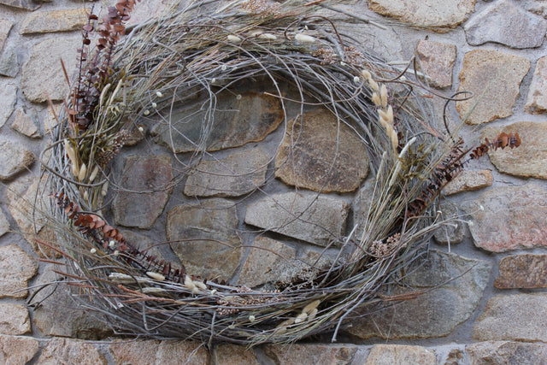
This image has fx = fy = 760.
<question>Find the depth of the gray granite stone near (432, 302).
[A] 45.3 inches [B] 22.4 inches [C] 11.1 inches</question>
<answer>A</answer>
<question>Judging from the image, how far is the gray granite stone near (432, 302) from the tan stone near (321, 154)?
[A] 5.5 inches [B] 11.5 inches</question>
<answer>B</answer>
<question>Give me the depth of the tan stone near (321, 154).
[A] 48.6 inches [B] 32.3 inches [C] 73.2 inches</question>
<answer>A</answer>
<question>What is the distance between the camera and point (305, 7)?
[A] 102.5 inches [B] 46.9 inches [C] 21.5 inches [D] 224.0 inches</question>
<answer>B</answer>
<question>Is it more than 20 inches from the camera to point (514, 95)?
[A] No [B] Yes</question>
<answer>B</answer>
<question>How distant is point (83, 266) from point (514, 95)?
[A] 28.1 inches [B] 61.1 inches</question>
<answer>A</answer>
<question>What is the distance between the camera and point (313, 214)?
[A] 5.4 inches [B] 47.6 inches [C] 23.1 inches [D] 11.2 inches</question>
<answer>B</answer>
